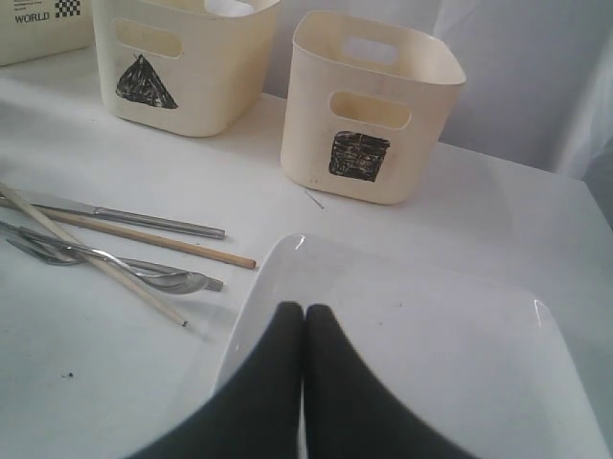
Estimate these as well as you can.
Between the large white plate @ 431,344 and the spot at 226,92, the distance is 36.5cm.
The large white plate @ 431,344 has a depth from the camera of 36.2cm.
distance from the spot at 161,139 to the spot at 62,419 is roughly 35.6cm
